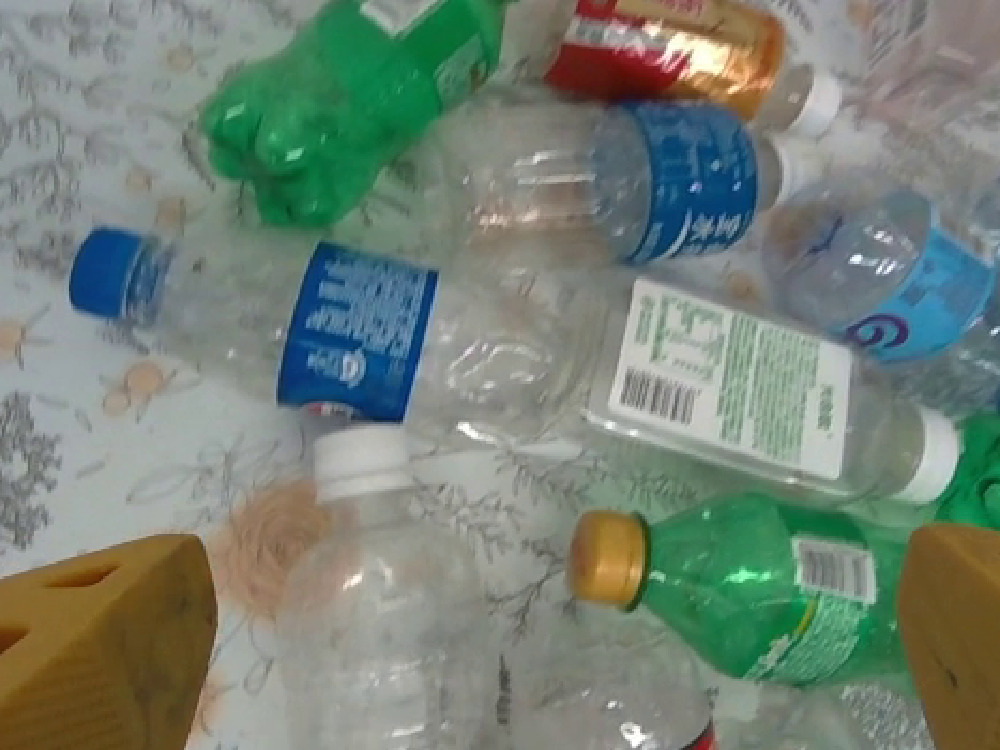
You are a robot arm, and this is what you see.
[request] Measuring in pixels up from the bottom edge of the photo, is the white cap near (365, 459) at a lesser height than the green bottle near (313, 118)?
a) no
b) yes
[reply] b)
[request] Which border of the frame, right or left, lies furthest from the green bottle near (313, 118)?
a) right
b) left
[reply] a)
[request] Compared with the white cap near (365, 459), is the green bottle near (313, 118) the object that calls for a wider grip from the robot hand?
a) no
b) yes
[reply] b)
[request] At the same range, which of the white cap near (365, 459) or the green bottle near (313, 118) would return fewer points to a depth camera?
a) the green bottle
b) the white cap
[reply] b)
